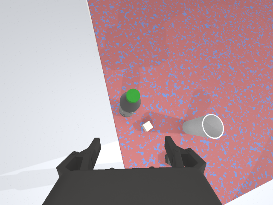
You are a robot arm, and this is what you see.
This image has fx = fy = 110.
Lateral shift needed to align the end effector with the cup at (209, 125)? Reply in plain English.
Estimate: 240 mm to the right.

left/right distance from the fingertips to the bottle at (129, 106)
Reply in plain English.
Should be 9 mm to the left.

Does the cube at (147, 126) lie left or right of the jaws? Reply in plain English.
Easy: right.

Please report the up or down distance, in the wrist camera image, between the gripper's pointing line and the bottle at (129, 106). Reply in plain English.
Around 6 mm up, I think.

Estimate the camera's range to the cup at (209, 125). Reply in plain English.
Somewhere near 361 mm.

